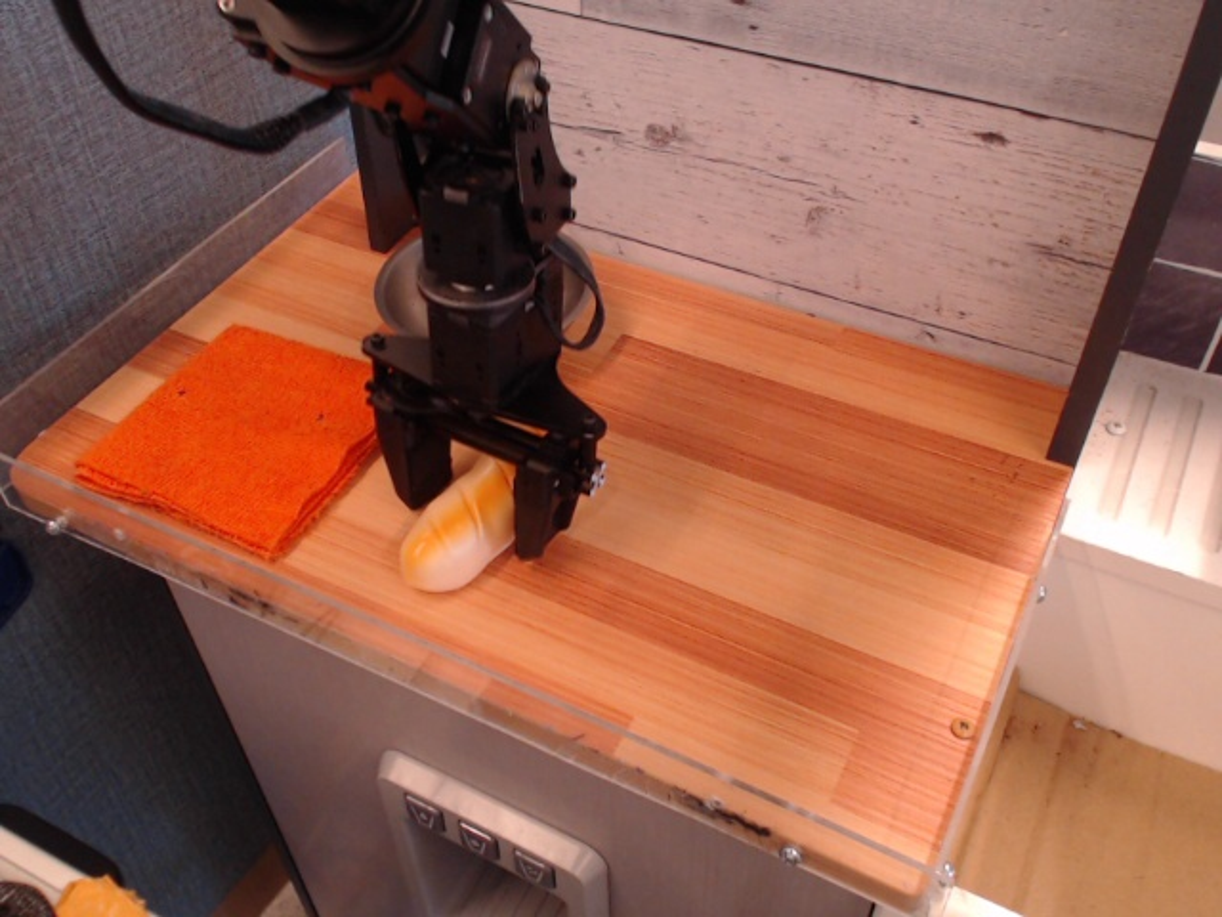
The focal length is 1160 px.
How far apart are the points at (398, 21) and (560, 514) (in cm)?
22.6
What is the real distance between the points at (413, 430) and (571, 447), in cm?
6.8
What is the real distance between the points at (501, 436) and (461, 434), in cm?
1.8
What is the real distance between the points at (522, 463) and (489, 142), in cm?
12.2
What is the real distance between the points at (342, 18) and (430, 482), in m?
0.238
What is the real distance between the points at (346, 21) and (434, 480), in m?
0.238
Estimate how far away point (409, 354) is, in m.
0.430
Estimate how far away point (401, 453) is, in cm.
44.2
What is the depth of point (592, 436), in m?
0.399
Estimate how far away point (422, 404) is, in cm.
43.7
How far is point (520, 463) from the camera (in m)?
0.413
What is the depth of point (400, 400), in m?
0.433
